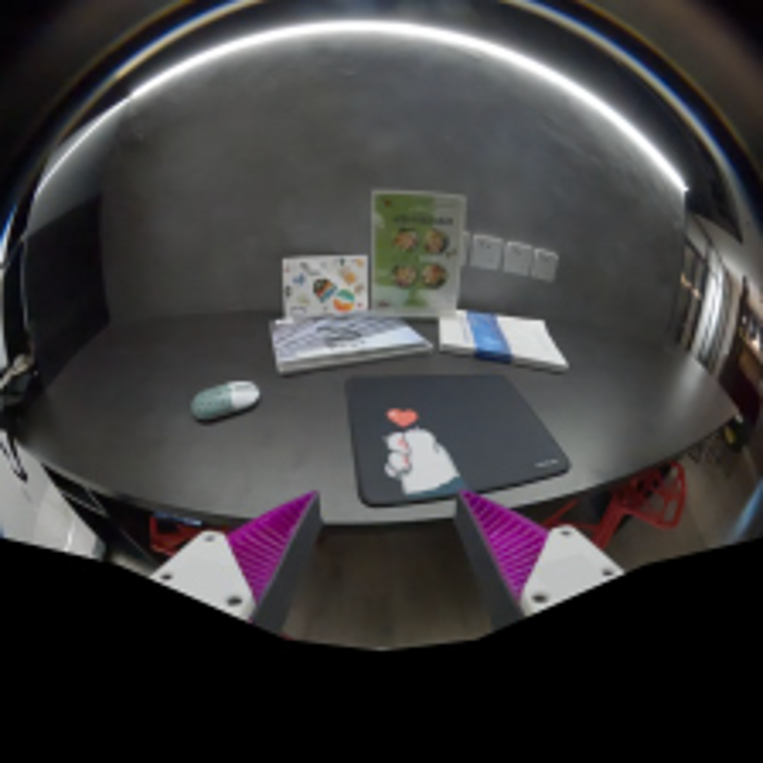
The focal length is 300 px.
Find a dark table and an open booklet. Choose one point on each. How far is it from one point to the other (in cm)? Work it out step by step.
Dark table: at (137, 383), depth ≈ 42.8 cm
Open booklet: at (345, 338), depth ≈ 59.9 cm
Difference in the image plane ≈ 40.8 cm
Depth difference = 59.9 - 42.8 = 17.1 cm
Straight-line distance = √(difference in the image plane² + depth difference²) = √(40.8² + 17.1²) = 44.2 cm
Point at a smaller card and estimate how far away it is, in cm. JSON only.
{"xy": [321, 284], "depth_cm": 69.2}
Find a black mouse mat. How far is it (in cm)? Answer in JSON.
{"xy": [454, 437], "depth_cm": 38.8}
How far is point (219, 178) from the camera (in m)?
0.537
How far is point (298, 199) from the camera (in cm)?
60.7
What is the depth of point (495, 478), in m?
0.328
